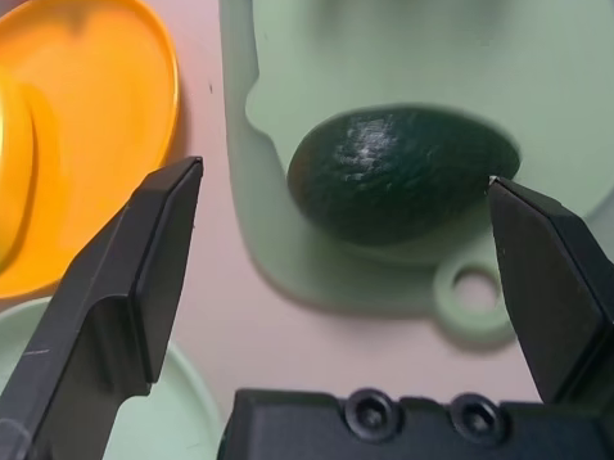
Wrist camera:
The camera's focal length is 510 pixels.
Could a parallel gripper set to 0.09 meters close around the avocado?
yes
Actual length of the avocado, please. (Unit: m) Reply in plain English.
The object referred to as the avocado is roughly 0.089 meters long.
